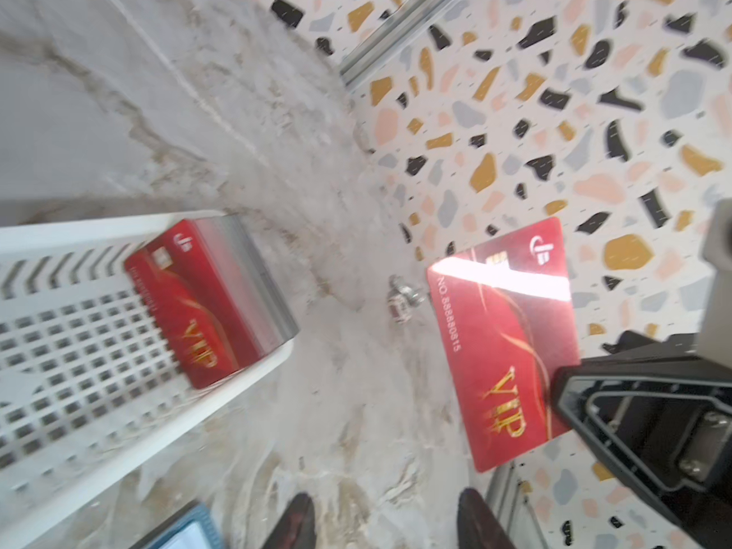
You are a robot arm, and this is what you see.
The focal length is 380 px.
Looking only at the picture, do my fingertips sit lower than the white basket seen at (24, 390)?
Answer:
Yes.
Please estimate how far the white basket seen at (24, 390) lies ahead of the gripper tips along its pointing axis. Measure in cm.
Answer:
7.7 cm.
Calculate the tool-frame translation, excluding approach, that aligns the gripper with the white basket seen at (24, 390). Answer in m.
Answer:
Left: 0.163 m / down: 0.023 m.
